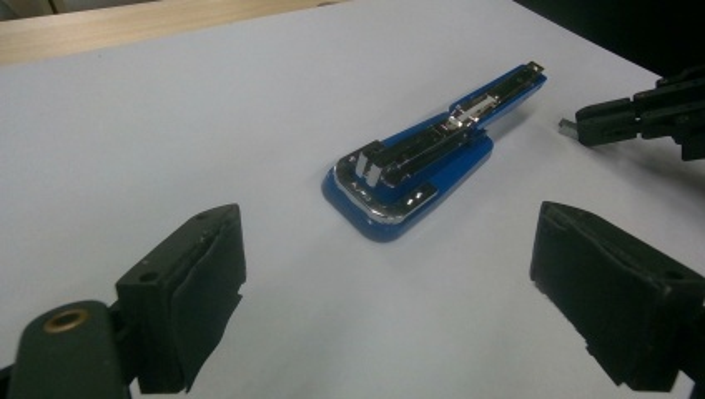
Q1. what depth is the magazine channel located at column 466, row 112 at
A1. 25 centimetres

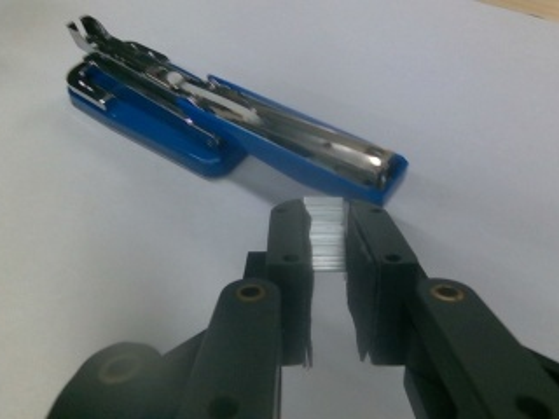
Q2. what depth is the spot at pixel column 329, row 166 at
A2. 15 centimetres

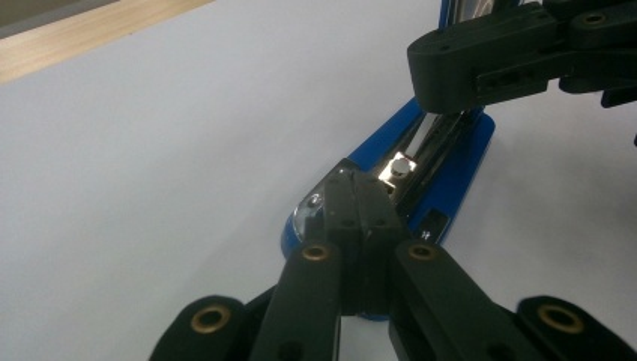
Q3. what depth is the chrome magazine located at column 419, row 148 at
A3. 13 centimetres

